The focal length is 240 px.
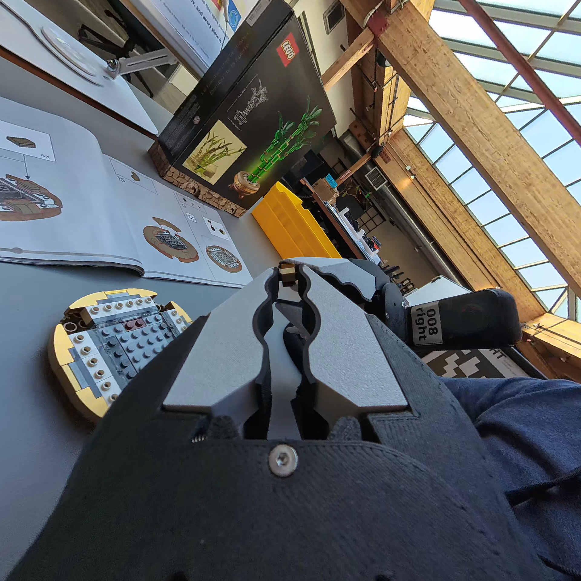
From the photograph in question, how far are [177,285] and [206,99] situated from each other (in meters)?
0.260

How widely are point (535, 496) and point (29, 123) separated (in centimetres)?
52.6

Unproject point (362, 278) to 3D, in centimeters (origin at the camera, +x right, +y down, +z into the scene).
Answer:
(5.9, -1.0, 20.1)

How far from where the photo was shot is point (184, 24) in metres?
0.325

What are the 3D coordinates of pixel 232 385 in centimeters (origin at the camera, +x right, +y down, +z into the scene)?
(-1.6, 2.7, 6.9)

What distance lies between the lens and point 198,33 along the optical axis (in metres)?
0.343

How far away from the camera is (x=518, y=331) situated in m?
0.173

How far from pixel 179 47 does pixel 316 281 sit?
0.416 m

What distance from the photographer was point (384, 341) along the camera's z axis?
0.272 feet

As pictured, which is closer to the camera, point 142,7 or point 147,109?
point 142,7

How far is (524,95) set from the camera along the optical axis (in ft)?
15.361

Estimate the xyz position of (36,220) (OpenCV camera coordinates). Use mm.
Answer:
(-183, -50, 175)

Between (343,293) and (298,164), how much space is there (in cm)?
269.6

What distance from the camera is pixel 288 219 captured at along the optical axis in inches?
23.20

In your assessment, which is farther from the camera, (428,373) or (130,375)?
(130,375)

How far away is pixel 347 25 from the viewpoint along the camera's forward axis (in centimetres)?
493.9

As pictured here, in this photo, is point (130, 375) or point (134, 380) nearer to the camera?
point (134, 380)

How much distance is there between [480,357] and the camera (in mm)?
731

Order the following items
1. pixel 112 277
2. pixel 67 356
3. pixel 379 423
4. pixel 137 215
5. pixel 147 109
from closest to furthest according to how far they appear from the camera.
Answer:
pixel 379 423 < pixel 67 356 < pixel 112 277 < pixel 137 215 < pixel 147 109

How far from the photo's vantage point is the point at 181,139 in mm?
346

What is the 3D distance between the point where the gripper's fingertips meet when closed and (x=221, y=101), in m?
0.299

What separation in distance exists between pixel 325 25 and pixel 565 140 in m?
4.966

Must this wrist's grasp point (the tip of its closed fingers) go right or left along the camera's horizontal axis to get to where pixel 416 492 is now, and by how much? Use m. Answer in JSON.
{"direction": "right", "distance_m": 0.024}

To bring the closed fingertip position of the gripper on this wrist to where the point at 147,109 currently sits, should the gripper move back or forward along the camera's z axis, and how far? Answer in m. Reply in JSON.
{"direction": "forward", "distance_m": 0.320}

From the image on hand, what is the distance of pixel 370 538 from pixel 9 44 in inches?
19.44

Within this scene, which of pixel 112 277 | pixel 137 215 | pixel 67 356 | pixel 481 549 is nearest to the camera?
pixel 481 549

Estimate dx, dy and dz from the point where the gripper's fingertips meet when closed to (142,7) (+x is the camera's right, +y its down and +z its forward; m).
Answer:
(-0.168, -0.307, 0.124)
